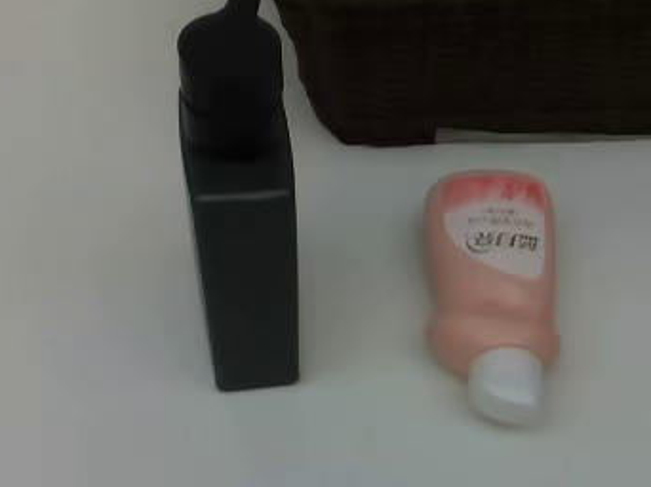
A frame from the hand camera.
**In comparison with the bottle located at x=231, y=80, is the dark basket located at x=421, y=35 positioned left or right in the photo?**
right

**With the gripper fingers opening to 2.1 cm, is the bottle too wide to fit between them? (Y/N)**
Y

